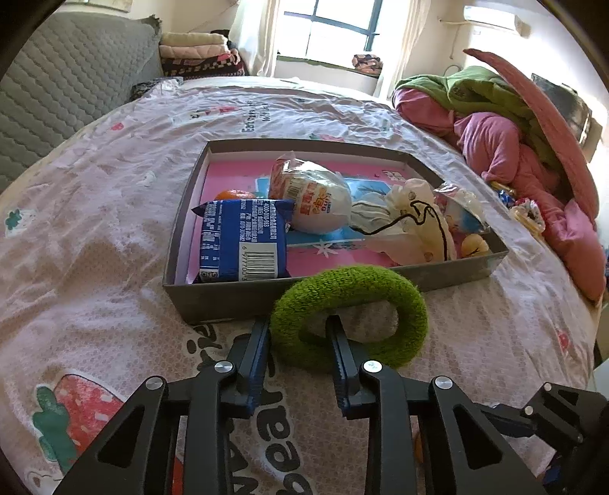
From the camera's view, does putting your hand on the left side of the cream drawstring pouch and pushing move the cream drawstring pouch toward the blue packet seen at x=244, y=239?
=> no
If the robot turns its camera a little to the left, does the cream drawstring pouch move toward the middle of the view?
=> no
Sliding the shallow grey box seen at x=455, y=273 straight sideways out of the frame, which way is the shorter trip, left or right?
=> right
